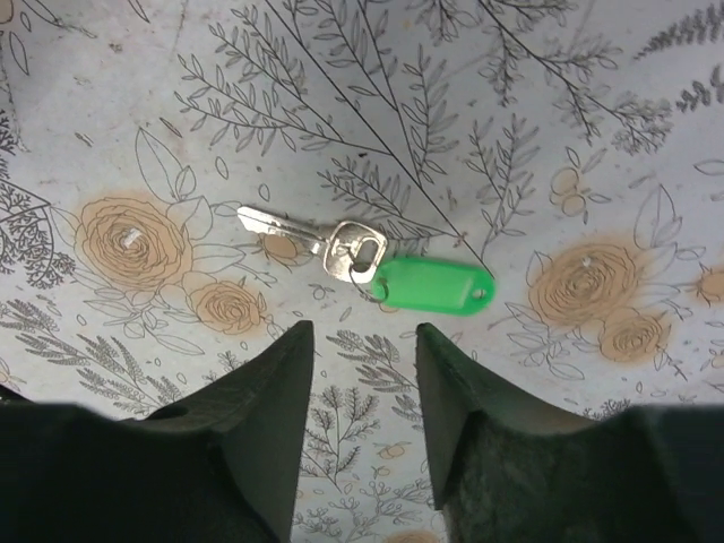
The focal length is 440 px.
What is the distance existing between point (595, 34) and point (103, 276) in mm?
182

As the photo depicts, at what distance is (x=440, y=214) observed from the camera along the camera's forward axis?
0.505 feet

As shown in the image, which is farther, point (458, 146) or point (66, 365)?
point (66, 365)

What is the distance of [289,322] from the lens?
18.1 centimetres

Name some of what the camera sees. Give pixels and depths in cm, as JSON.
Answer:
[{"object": "green tag", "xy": [434, 283], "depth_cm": 16.8}, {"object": "key", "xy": [296, 232], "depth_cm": 15.7}]

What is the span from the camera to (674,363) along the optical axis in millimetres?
200

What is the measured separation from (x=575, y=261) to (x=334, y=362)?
10.6 centimetres

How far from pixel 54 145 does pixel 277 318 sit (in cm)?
9.5

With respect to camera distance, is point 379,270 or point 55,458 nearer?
point 55,458

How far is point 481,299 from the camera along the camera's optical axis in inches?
6.87

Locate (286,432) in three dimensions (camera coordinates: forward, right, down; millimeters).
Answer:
(97, -17, 34)

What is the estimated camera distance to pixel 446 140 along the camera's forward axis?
13.9cm

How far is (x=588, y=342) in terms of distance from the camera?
190mm

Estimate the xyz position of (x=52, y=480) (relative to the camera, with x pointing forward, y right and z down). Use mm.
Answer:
(31, -22, 15)

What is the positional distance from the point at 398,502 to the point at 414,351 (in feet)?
0.410

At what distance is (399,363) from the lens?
19.5 cm

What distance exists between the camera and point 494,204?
15.2cm

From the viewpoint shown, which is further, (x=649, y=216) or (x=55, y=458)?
(x=649, y=216)
